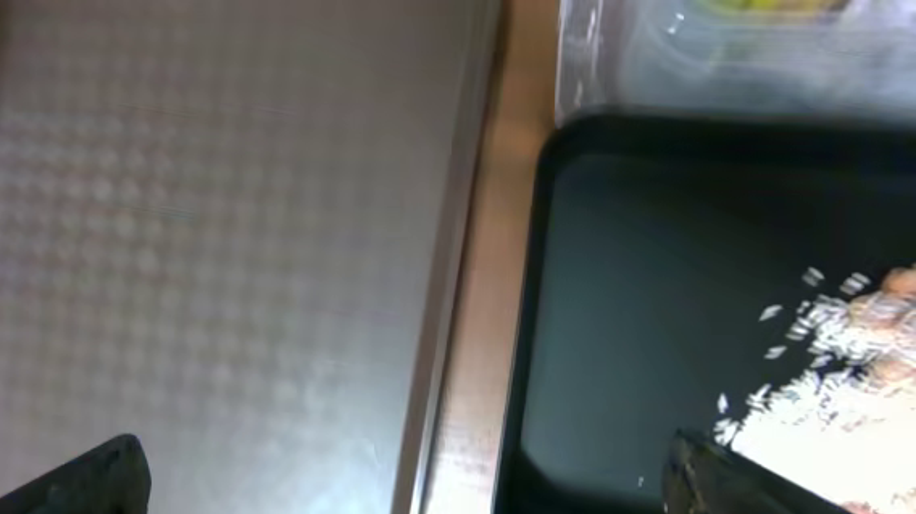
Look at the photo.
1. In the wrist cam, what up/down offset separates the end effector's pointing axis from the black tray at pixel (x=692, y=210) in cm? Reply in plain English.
In the gripper frame, the vertical correction needed to align with the black tray is 0.7 cm up.
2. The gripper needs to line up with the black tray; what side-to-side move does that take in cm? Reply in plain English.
The left/right displacement of the black tray relative to the tool tip is 13.0 cm right.
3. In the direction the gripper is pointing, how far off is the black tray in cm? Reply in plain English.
The forward offset of the black tray from the gripper's fingertips along the gripper's pointing direction is 15.2 cm.
